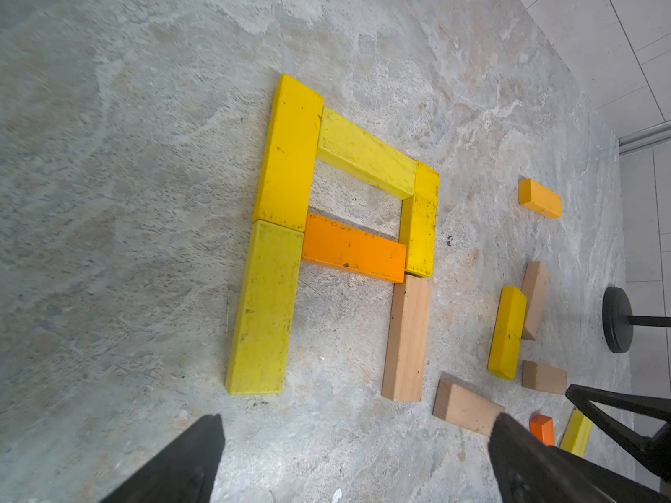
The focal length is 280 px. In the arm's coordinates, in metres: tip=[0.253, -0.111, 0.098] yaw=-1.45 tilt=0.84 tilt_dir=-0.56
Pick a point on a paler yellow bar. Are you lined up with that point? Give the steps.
Paler yellow bar: at (256, 367)
Spot straight below the gripper: (279, 379)
Gap right in the picture ≈ -0.012 m
Gap up in the picture ≈ 0.007 m
Picture right, in the arm's axes = (cos(yaw), sin(yaw)) = (cos(-1.45), sin(-1.45)) = (0.121, -0.993)
Picture up, in the arm's axes = (-sin(yaw), cos(yaw)) = (0.993, 0.121)
Move = gap right × picture right + gap up × picture up = -0.012 × (0.121, -0.993) + 0.007 × (0.993, 0.121) = (0.005, 0.013) m
Target = tip + move = (0.253, -0.111) + (0.005, 0.013) = (0.258, -0.098) m
Distance to move = √(0.005² + 0.013²) = 0.014 m
Lined up (within 0.02 m)? 0.014 < 0.02, so yes
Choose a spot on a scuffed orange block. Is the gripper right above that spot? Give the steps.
Scuffed orange block: at (536, 198)
Spot straight below the gripper: (279, 379)
Gap right in the picture ≈ 0.317 m
Gap up in the picture ≈ 0.161 m
Picture right, in the arm's axes = (cos(yaw), sin(yaw)) = (cos(-1.45), sin(-1.45)) = (0.121, -0.993)
Picture up, in the arm's axes = (-sin(yaw), cos(yaw)) = (0.993, 0.121)
Move = gap right × picture right + gap up × picture up = 0.317 × (0.121, -0.993) + 0.161 × (0.993, 0.121) = (0.198, -0.295) m
Target = tip + move = (0.253, -0.111) + (0.198, -0.295) = (0.451, -0.406) m
Distance to move = √(0.198² + (-0.295)²) = 0.355 m
Lined up (within 0.02 m)? 0.355 ≥ 0.02, so no
